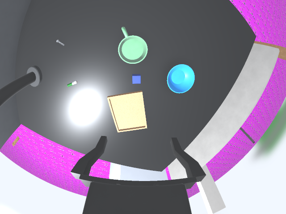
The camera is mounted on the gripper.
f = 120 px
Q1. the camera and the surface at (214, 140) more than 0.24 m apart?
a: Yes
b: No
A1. a

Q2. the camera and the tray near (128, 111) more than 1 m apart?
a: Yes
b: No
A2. b

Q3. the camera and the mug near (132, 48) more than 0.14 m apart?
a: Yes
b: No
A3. a

